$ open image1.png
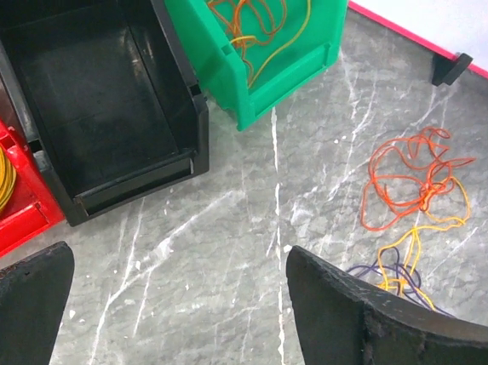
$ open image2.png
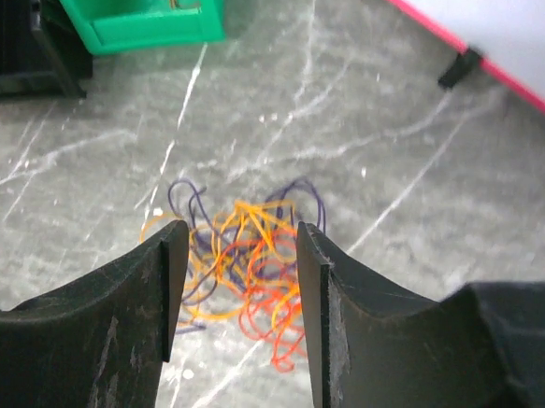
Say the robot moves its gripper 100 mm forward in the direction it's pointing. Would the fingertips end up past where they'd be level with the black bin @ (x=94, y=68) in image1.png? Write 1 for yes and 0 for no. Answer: 0
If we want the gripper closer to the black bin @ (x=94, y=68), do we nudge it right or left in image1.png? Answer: left
